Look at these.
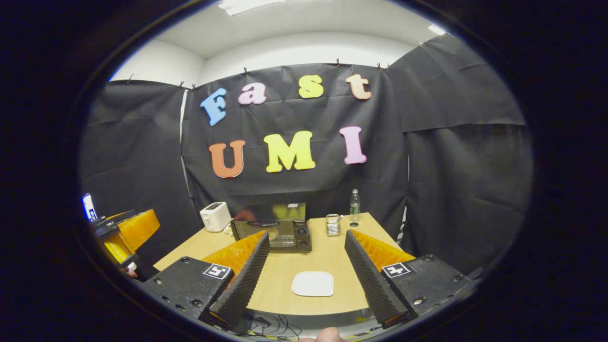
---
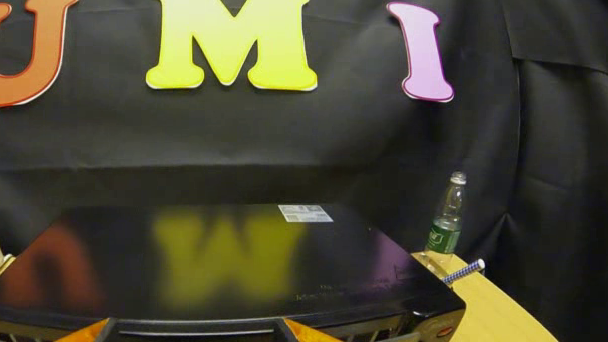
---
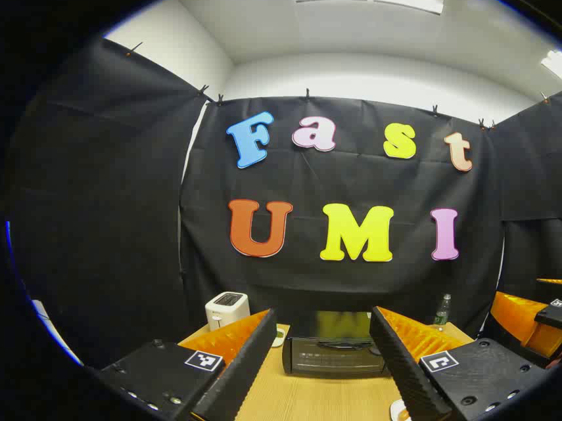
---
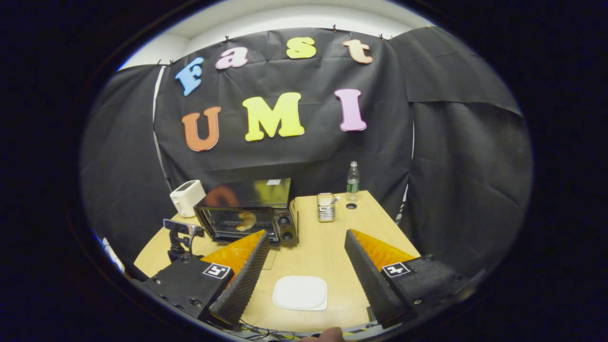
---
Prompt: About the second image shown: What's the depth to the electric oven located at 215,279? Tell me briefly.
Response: Around 17.5 cm.

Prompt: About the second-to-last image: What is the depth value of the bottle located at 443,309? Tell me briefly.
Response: It's about 50.7 cm away.

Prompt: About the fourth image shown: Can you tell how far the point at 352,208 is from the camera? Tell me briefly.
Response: Estimated at 70.2 cm.

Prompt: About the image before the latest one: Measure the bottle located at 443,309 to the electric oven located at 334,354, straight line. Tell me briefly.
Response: It's about 48.2 cm.

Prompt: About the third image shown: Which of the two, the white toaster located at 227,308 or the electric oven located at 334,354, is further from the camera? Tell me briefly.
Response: the white toaster

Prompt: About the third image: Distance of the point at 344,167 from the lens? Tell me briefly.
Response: 90.0 cm, roughly.

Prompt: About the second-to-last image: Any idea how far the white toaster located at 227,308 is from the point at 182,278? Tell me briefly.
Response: That's roughly 43.5 cm.

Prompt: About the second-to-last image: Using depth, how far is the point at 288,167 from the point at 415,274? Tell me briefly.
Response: Roughly 79.8 cm in a straight line.

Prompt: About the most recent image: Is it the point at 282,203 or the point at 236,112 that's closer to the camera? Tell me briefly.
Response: The nearer one is the point at 282,203.

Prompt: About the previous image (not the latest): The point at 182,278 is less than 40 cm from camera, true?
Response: No.

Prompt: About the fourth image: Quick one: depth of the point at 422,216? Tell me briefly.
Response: Estimated at 82.3 cm.

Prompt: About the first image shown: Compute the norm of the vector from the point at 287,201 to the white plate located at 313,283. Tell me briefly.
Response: 75.1 cm or so.

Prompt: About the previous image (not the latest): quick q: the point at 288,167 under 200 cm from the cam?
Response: Yes.

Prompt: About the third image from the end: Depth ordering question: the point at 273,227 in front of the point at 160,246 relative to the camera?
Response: No.

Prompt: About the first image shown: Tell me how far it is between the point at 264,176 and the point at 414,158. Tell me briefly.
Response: Roughly 119.4 cm.

